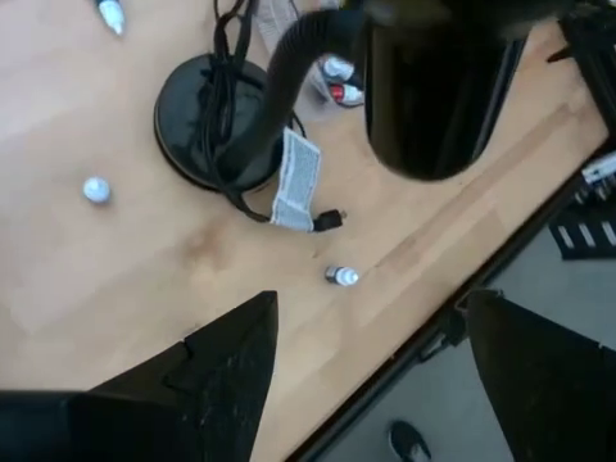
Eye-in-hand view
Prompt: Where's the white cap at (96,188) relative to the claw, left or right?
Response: left

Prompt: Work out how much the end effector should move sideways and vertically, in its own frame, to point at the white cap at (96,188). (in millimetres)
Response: left by 202 millimetres / down by 27 millimetres

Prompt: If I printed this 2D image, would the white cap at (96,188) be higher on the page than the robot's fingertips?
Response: yes

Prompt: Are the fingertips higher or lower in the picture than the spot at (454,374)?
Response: higher

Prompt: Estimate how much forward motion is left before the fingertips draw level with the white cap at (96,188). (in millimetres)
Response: about 246 millimetres

